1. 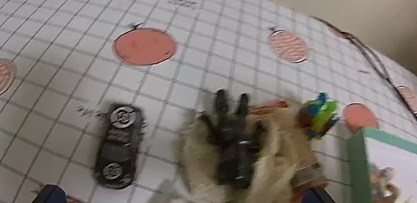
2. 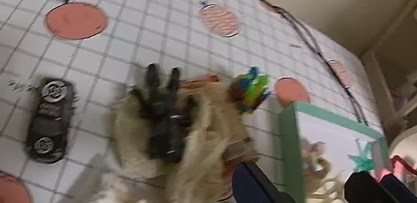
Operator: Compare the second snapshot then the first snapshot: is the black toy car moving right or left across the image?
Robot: Right.
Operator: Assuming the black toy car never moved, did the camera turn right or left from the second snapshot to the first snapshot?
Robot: Left.
